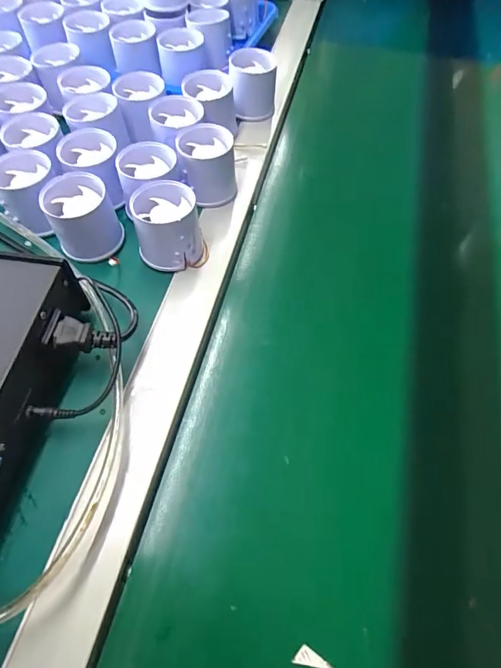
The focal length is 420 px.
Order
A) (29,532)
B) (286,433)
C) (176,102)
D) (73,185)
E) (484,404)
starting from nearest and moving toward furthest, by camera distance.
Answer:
(29,532) → (73,185) → (176,102) → (484,404) → (286,433)

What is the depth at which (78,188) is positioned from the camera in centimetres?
35.3

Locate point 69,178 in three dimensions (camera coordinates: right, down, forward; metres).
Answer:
(-0.148, -0.128, 0.349)

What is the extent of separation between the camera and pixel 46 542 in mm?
265

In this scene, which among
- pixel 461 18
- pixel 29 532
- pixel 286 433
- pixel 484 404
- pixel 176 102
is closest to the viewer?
pixel 29 532

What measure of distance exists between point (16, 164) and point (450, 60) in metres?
0.860

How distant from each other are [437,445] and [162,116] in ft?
3.095

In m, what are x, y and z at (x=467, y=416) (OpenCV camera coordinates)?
(0.502, 0.191, 0.985)

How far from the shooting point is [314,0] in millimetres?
655

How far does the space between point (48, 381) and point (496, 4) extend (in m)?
0.932

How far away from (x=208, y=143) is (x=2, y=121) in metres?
0.195

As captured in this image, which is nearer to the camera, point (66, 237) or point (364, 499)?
point (66, 237)

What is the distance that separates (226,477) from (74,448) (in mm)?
995

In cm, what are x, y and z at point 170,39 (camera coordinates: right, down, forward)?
(-9.3, -34.1, 49.3)

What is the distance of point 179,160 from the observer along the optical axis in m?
0.371

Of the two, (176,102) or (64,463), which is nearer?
(64,463)

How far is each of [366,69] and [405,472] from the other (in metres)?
0.912

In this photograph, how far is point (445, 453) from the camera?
1016 millimetres

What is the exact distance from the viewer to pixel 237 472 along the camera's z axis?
122.6cm

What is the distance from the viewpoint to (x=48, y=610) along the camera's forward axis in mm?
235

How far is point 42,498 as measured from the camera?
272 millimetres

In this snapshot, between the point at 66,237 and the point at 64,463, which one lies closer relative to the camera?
the point at 64,463

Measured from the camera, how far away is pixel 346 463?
110.5 cm
